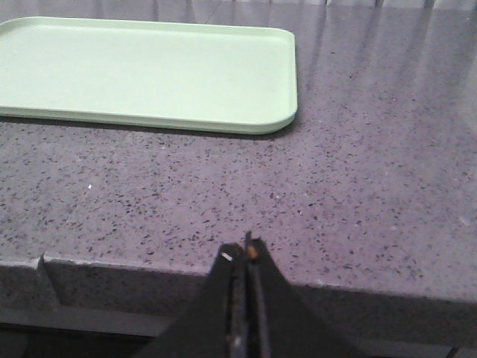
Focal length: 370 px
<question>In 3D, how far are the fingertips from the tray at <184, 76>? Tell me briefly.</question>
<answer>Measured from the fingertips, the tray at <184, 76> is 285mm away.</answer>
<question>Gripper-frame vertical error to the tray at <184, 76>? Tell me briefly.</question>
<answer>Go 30mm up.</answer>
